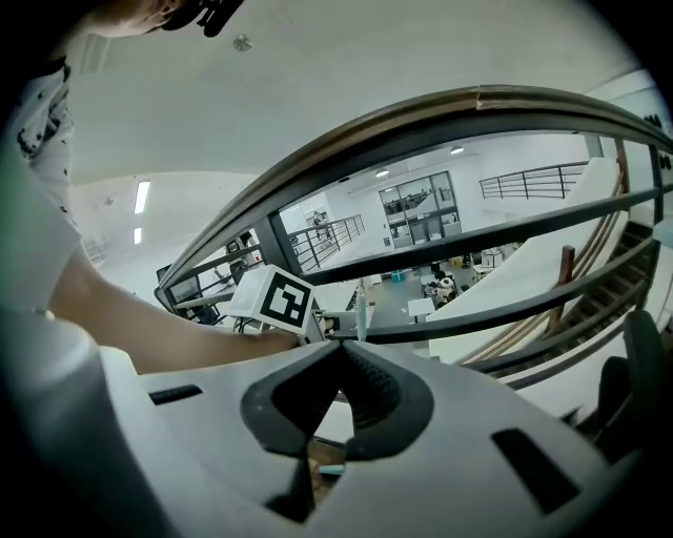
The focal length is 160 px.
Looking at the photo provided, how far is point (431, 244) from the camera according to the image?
24.9 cm

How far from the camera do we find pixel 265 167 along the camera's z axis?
2.289 m

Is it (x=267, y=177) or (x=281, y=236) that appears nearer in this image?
(x=267, y=177)

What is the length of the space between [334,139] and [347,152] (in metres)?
0.031

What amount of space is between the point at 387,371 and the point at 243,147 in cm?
295.5

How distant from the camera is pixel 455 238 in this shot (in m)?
0.235

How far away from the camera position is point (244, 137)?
1847 mm

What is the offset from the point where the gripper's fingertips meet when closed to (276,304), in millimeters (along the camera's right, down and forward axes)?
(-62, -11, 57)

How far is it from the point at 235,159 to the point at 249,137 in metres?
0.568

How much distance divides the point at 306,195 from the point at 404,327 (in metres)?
0.342

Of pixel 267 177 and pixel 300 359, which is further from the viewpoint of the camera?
pixel 267 177

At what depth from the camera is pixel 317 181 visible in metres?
0.260

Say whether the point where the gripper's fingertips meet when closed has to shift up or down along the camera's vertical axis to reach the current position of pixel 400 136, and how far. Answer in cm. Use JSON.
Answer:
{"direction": "up", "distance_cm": 24.6}

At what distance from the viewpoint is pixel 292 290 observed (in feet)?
0.594

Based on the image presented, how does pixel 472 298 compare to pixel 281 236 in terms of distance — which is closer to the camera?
pixel 281 236

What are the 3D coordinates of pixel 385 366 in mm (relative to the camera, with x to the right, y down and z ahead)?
(23, 51, 71)

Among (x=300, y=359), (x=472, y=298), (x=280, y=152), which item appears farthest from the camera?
(x=280, y=152)

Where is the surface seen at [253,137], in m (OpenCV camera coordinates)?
(-1.394, -2.096, 1.987)

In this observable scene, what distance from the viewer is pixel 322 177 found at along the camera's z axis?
0.830 ft

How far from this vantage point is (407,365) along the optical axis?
0.068 meters

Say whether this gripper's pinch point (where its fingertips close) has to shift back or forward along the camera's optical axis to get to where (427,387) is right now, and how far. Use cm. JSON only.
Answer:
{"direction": "back", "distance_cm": 5.5}

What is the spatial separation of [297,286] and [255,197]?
9.30 inches

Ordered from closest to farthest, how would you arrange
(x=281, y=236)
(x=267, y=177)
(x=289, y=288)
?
(x=289, y=288)
(x=267, y=177)
(x=281, y=236)

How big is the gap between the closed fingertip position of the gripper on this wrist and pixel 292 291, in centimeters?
9.1

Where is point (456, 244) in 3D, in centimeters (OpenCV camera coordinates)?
(19.5, -3.6, 22.9)

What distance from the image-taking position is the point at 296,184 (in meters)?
0.269
